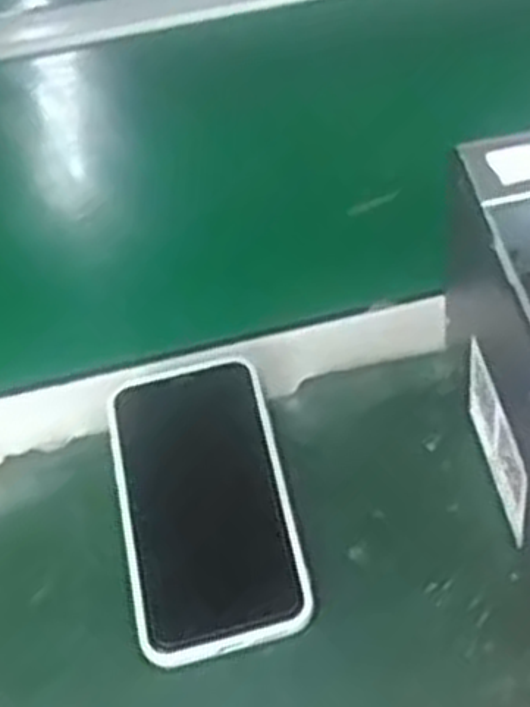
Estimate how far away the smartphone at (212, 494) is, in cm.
52.8
